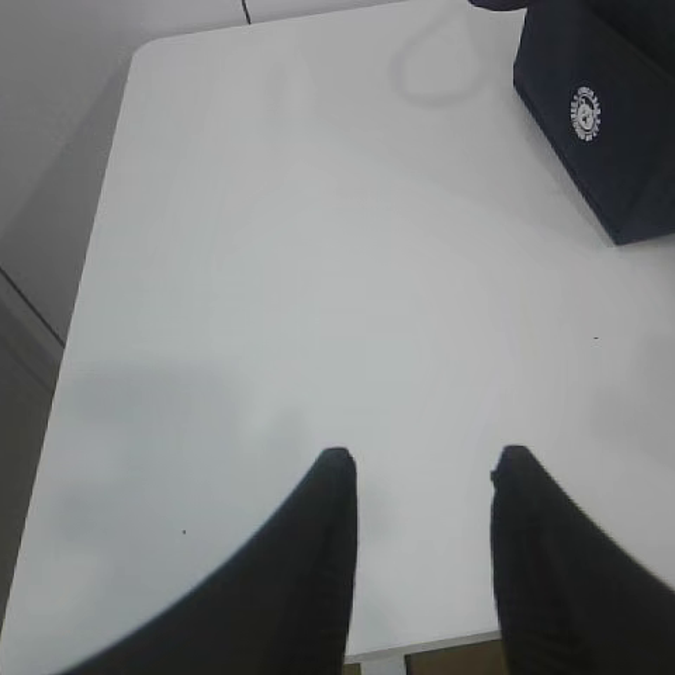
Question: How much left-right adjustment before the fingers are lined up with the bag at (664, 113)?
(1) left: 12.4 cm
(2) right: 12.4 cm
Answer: (2)

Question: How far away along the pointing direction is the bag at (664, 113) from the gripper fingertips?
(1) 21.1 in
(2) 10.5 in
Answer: (2)

